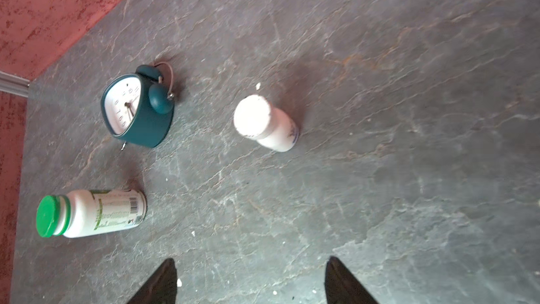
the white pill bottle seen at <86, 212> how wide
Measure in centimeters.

4.9

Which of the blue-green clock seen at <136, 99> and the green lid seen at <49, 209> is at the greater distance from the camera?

blue-green clock

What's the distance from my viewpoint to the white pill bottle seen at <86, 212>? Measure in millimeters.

244

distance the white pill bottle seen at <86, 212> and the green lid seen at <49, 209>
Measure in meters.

0.032

